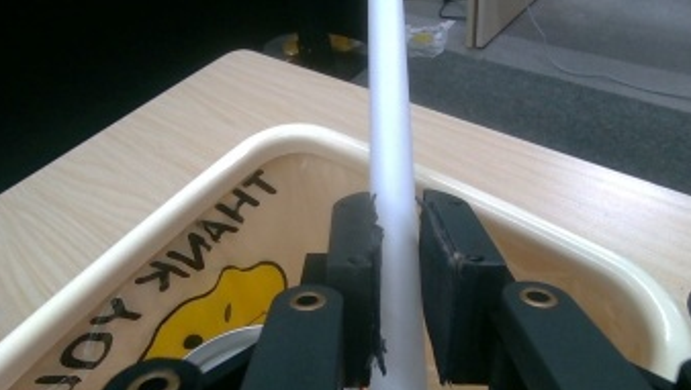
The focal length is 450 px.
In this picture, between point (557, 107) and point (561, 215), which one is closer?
point (561, 215)

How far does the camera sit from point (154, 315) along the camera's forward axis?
16.8 centimetres

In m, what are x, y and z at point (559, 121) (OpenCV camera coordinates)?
(0.666, -0.229, 1.366)

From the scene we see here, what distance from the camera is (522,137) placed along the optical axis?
4.386 feet

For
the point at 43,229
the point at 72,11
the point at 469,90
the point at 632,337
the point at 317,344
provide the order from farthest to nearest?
1. the point at 469,90
2. the point at 72,11
3. the point at 43,229
4. the point at 632,337
5. the point at 317,344

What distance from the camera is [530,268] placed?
0.14 m

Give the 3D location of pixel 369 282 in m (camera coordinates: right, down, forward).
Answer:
(0.004, 0.015, 0.076)

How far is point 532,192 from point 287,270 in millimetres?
210

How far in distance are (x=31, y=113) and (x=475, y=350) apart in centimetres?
100.8

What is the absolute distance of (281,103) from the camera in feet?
1.53

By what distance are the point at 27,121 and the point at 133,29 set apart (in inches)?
11.66

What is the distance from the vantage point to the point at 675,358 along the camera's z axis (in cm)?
8.5

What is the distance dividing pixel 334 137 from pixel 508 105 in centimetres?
141.8

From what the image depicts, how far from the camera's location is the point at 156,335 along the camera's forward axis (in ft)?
0.56

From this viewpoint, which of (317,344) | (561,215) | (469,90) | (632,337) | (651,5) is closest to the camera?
(317,344)

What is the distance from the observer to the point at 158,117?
482 millimetres

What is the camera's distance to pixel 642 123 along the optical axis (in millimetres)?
1304

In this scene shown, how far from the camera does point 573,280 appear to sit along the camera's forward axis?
0.13 metres

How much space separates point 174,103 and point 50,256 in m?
0.21

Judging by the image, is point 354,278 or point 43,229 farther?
point 43,229

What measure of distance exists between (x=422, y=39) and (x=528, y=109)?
0.60m

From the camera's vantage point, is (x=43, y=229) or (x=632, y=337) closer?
(x=632, y=337)

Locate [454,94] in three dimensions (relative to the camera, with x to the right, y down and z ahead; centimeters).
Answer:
(38.0, -34.7, 152.9)
